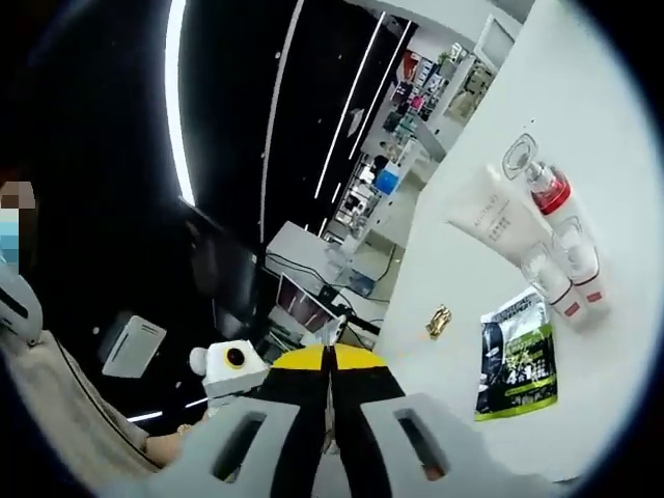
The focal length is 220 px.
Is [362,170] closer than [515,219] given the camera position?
No

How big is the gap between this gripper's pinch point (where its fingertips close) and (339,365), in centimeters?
4.6

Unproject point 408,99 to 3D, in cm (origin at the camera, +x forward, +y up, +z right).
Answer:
(364.9, 320.2, 167.3)

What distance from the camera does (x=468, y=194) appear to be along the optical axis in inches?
5.51

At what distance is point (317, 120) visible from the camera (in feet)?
12.43

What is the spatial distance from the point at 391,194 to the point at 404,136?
2.92 m

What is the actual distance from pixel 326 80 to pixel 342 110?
1202 millimetres

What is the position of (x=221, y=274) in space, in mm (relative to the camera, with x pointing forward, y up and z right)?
(729, -94, -398)

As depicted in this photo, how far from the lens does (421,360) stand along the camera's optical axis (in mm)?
361

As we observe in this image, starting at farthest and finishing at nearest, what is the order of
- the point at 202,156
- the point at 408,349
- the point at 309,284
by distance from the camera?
the point at 309,284
the point at 202,156
the point at 408,349

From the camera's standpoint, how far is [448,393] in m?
0.23

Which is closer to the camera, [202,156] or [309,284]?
[202,156]

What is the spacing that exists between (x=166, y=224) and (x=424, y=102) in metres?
5.02

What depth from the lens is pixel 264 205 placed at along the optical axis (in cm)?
388.7

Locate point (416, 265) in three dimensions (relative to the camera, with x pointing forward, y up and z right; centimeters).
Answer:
(68.7, -5.4, 28.8)

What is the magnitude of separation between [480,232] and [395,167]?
3116 mm

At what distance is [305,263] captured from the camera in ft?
14.66

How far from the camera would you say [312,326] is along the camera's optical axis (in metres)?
0.86

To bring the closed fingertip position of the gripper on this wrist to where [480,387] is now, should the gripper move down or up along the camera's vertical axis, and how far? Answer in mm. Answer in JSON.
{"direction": "down", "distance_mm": 121}

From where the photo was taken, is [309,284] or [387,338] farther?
[309,284]

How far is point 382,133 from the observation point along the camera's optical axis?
16.307 ft

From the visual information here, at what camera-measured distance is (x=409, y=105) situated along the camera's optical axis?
3750 mm

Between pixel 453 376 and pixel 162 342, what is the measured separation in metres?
3.81

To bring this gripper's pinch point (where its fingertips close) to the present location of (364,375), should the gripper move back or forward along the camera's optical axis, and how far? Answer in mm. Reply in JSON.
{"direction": "back", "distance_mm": 53}

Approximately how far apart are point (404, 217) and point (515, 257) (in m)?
2.75

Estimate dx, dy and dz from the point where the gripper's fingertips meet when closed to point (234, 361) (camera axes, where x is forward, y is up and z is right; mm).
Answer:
(78, -72, -118)

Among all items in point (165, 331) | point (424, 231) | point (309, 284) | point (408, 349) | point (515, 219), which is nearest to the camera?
point (515, 219)
